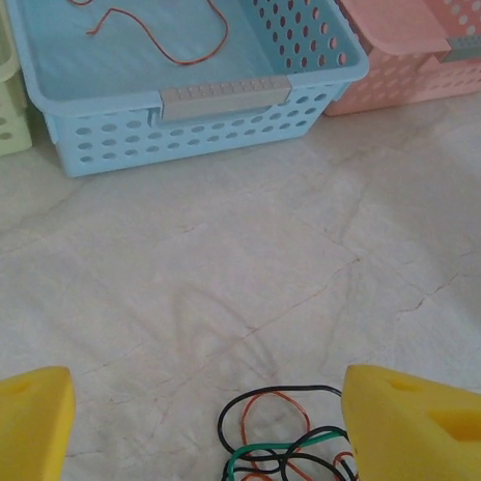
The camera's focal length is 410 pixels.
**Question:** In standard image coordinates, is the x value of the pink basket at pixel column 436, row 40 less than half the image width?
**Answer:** no

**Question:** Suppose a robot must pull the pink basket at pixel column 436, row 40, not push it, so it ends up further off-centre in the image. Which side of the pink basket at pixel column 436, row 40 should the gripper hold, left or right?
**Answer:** right

